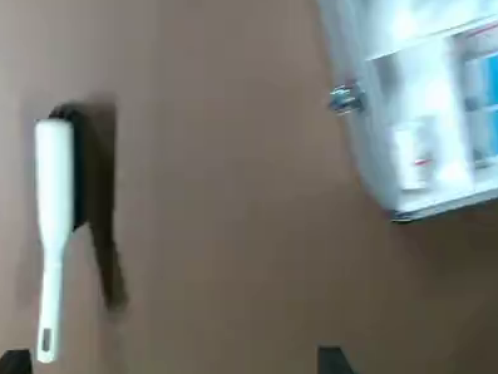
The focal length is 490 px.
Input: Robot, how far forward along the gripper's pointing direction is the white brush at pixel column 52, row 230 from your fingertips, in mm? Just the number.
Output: 387
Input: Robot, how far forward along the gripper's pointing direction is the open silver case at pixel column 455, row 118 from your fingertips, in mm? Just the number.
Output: 299
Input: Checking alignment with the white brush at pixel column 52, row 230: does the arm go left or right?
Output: left
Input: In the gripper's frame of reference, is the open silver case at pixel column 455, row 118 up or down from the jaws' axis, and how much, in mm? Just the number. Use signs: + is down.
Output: -78
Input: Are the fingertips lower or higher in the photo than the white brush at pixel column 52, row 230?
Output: lower
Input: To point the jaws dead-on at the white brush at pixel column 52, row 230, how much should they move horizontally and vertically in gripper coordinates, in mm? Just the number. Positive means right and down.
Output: [-166, 45]
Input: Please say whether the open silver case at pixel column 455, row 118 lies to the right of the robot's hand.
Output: yes
